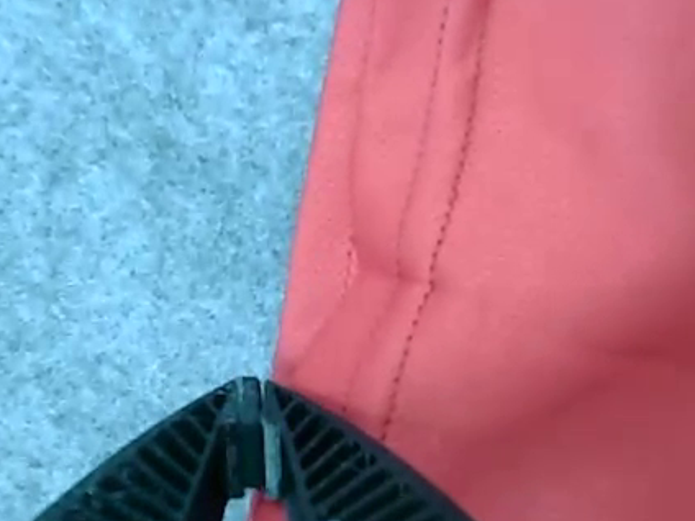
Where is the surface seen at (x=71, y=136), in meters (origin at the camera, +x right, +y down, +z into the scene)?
(-0.052, -0.023, 0.138)

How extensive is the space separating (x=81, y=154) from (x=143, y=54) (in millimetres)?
22

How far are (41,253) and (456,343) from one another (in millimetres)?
79

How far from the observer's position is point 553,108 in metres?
0.13

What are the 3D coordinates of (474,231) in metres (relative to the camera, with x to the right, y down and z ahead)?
(0.022, -0.005, 0.132)

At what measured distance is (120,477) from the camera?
0.10 m

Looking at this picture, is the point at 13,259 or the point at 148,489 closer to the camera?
the point at 148,489

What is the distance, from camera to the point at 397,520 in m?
0.09

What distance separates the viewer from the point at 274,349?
13.9cm

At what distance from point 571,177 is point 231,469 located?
7.5 cm

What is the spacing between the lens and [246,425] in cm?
11.8

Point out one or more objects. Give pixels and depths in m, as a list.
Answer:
- red shirt (571, 221): 0.131 m

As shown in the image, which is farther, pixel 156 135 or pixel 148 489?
pixel 156 135

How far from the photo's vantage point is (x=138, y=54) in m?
0.14

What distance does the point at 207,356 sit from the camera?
13.9 centimetres

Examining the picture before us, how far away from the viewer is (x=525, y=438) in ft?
0.45
